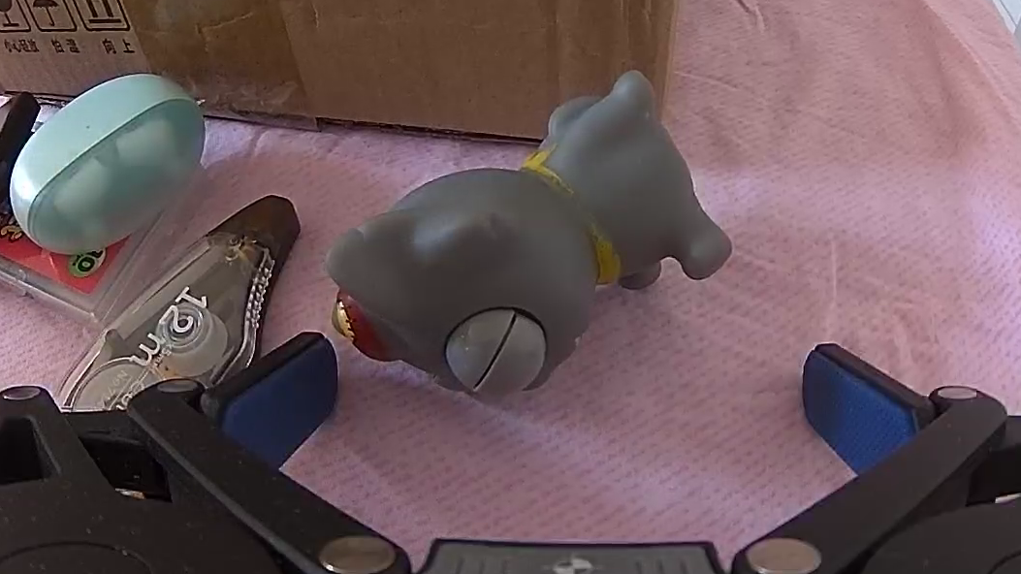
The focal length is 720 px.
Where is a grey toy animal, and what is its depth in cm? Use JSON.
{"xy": [475, 282], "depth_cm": 10.4}
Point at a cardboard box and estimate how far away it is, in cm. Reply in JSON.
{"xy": [442, 2], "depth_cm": 16.2}
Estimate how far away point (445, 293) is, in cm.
10.4
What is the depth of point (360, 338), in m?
0.11
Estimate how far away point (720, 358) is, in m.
0.15
